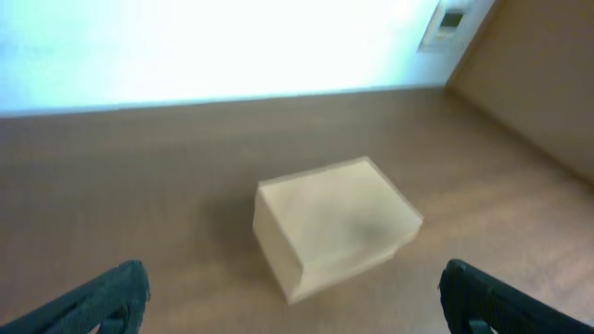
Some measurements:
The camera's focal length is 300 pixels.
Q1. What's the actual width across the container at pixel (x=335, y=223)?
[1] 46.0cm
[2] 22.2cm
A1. [2]

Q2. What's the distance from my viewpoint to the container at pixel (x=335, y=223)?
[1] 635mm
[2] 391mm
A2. [2]

